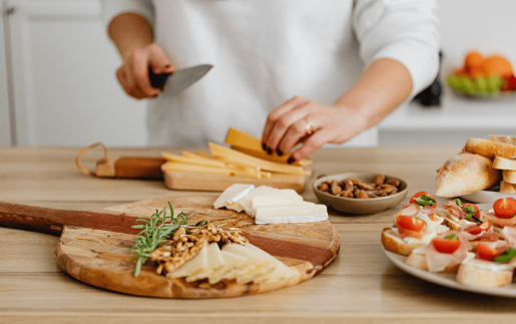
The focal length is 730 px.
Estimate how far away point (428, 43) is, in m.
1.370
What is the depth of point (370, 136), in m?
1.629
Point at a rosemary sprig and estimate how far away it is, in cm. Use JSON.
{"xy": [155, 234], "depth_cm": 87.4}
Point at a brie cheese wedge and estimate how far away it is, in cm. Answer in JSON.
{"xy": [291, 214], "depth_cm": 95.8}
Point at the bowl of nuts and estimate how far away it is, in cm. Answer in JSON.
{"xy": [360, 192], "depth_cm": 103.1}
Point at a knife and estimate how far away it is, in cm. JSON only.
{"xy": [178, 78], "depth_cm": 138.3}
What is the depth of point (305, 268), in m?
0.839
